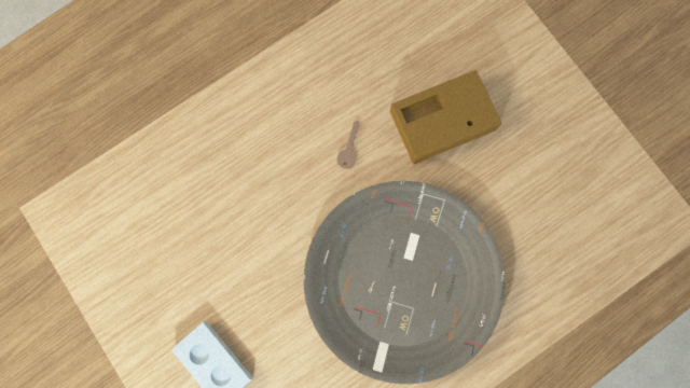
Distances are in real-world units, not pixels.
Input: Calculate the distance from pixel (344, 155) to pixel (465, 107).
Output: 13 cm
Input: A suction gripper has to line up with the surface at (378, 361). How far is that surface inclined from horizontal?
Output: 22°
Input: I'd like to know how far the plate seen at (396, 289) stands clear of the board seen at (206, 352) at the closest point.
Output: 8 cm
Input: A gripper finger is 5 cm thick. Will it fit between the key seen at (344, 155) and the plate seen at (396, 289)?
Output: nope
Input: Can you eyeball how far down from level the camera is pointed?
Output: 80°
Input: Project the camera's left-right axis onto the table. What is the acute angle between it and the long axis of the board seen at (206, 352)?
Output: 48°
